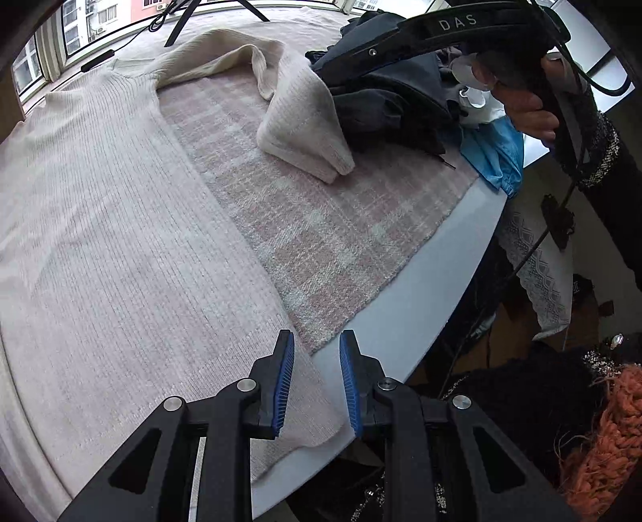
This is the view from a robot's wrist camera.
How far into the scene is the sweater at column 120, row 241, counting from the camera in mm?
about 130 millimetres
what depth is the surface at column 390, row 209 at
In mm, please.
about 198 millimetres
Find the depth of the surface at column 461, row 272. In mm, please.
about 203 millimetres
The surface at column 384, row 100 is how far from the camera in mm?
about 181 millimetres
